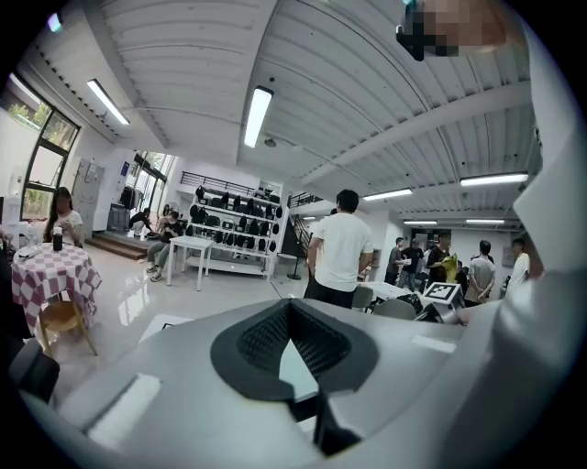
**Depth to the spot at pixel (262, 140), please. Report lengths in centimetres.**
Around 246.1 cm

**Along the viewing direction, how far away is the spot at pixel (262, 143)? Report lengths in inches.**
Around 100.5 in

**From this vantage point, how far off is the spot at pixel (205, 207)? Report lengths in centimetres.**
Around 267.0 cm

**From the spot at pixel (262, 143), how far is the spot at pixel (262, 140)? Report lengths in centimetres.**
Around 9.2 cm

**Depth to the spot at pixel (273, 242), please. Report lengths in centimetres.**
Around 328.4 cm

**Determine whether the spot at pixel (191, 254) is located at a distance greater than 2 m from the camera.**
Yes

